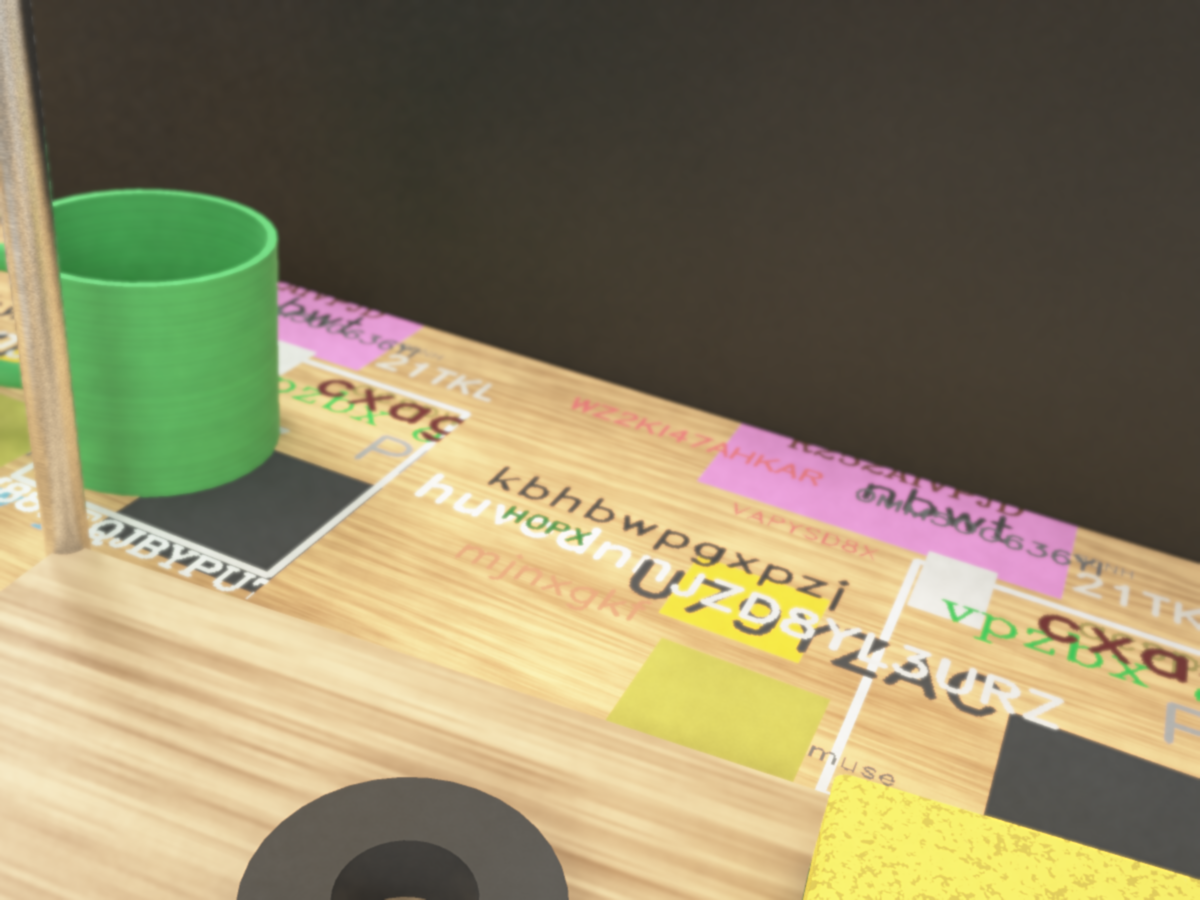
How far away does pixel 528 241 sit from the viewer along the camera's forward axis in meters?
0.548

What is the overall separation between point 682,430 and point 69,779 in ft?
0.933

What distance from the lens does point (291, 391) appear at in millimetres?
524

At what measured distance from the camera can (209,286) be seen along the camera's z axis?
0.420 metres

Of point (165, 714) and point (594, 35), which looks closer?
point (165, 714)

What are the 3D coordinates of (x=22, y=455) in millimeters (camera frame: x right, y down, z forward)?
(-208, 2, 461)

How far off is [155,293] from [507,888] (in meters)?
0.230

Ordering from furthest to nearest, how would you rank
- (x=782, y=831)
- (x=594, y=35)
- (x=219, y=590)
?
(x=594, y=35) > (x=219, y=590) > (x=782, y=831)

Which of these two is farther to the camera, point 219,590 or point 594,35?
point 594,35

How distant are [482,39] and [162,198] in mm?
141

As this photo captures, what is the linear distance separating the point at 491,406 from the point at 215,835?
0.252 m

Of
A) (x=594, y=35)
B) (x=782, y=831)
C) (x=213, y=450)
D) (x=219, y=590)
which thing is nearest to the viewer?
(x=782, y=831)

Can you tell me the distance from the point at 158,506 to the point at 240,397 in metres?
0.047

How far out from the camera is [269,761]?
333mm

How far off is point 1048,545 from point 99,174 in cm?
47.5

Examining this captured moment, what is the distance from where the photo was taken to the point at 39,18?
0.606 meters

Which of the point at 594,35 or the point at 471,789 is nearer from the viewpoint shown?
the point at 471,789

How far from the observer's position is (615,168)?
1.694ft

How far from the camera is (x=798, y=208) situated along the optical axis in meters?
0.492

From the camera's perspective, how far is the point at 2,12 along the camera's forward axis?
12.45 inches

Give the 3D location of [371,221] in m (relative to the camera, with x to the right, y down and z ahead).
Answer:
(-0.103, -0.103, 0.577)

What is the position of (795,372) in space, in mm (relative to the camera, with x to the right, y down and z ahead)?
(80, -32, 522)

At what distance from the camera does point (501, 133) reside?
1.741 ft
